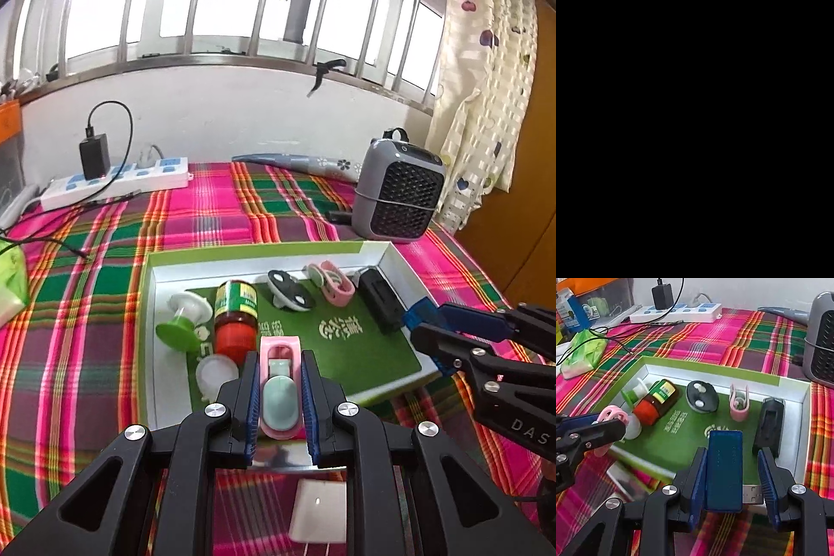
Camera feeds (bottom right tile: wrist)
1. Please identify which of the black rectangular block at <769, 426> and the black oval key fob at <700, 397> is nearest the camera.
black rectangular block
2. closer to camera: the spot at <665, 361> or the dark blue USB stick at <725, 470>?
dark blue USB stick at <725, 470>
3. what's the real distance the black oval key fob at <700, 397> to the black rectangular block at <769, 426>
Measure in metres.
0.085
4. For this image, is the camera closer to the spot at <738, 449> or not, when compared with the spot at <610, 346>? Reply YES or NO.
YES
5. What distance is the spot at <740, 479> from the camera at? Measure in metres.
0.104
6. What is the range offset of the spot at <656, 278> behind the spot at <715, 491>? Measure in metres.
0.442
7. Measure the straight-line distance from the spot at <715, 491> to the dark blue USB stick at <725, 470>. Measure in metres.
0.014
8. What is the direct line distance between the spot at <677, 414> and the spot at <738, 449>? Measure in metres.
0.132
